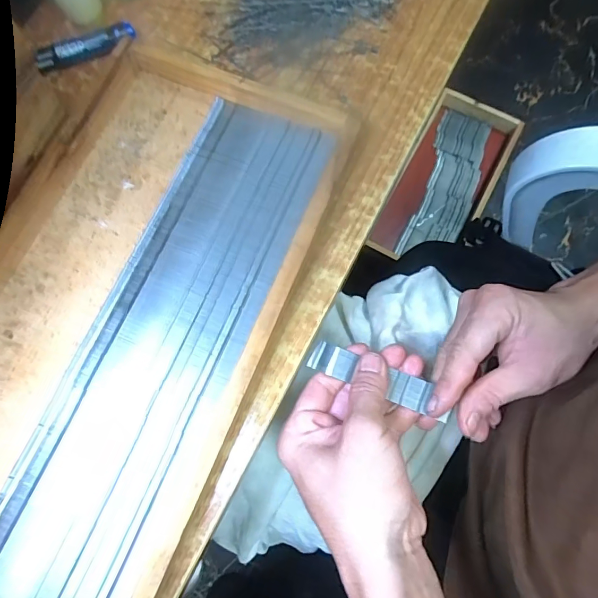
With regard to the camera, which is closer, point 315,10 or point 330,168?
point 330,168

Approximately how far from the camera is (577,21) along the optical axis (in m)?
1.34

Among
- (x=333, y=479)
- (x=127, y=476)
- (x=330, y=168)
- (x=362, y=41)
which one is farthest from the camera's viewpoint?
(x=362, y=41)

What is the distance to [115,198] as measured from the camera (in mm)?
303

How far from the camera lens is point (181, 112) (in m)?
0.32

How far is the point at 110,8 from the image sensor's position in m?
0.35

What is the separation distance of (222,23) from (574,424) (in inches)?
16.54

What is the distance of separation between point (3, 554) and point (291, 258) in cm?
24.7

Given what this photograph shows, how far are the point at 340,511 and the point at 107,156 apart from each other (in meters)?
0.29

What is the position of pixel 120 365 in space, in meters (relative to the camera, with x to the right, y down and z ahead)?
(-0.119, 0.044, 0.271)

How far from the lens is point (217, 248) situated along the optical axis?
0.951 feet

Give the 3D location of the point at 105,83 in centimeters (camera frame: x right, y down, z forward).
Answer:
(-15.0, -16.8, 31.8)

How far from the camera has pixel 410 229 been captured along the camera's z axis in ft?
2.95

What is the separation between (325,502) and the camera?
22.6 cm

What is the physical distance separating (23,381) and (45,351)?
0.02 m

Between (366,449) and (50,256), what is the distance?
25.0 centimetres

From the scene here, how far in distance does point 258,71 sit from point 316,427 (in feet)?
0.93

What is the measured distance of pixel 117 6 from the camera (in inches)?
13.89

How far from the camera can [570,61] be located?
128.8 cm

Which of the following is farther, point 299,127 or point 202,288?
point 299,127

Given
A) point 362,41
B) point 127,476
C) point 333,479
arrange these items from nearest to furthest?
1. point 333,479
2. point 127,476
3. point 362,41

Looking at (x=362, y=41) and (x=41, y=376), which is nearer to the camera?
(x=41, y=376)

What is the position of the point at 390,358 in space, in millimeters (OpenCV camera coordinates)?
(65, 42, 293)
